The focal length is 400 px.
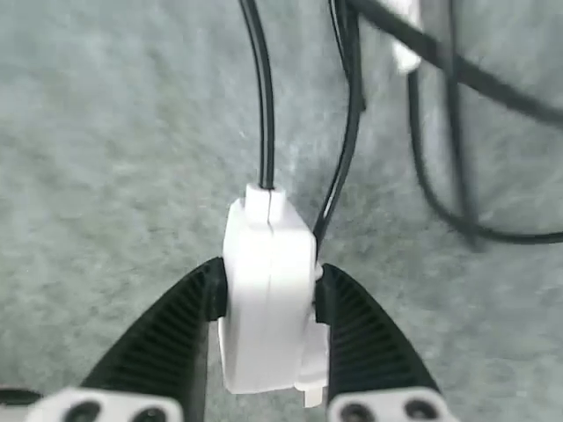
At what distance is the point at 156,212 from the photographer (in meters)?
0.16

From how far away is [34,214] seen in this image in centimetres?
15.7

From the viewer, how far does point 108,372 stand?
8.0cm

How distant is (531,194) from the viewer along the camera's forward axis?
0.16m

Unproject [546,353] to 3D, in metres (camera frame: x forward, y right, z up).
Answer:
(0.199, 0.129, -0.072)

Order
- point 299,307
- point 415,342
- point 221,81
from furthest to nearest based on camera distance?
1. point 415,342
2. point 221,81
3. point 299,307

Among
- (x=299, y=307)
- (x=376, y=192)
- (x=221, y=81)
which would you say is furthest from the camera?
(x=376, y=192)

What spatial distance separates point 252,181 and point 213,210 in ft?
0.07

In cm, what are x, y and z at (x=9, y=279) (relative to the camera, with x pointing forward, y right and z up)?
(16.8, -11.9, -2.9)

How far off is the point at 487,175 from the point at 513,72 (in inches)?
1.54

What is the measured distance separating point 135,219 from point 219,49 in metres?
0.07

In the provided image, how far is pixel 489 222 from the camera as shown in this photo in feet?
0.55

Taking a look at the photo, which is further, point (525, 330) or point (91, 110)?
point (525, 330)

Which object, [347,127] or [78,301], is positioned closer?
[347,127]

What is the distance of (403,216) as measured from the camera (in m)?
0.17

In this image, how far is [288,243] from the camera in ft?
0.37

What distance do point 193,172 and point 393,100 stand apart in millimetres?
79

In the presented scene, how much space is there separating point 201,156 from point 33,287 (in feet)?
0.31

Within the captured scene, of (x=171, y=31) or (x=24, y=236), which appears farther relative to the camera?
(x=24, y=236)

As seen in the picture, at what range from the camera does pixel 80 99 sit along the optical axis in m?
0.14

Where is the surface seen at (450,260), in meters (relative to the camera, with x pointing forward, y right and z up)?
(0.175, 0.070, -0.022)

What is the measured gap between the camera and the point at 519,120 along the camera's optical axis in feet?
0.49
